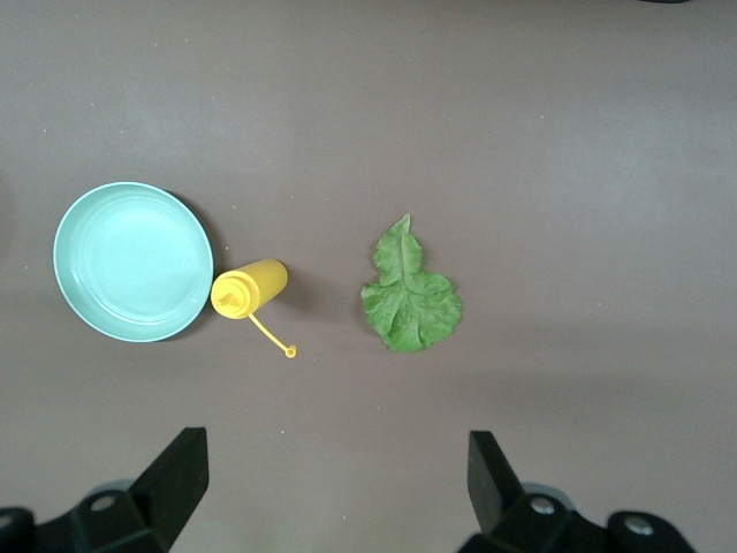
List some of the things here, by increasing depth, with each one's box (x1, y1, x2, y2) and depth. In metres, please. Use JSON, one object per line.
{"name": "yellow squeeze bottle", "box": [211, 259, 296, 358], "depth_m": 0.416}
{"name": "green leaf", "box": [362, 214, 463, 353], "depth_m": 0.561}
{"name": "turquoise plate", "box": [53, 182, 213, 342], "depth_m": 0.564}

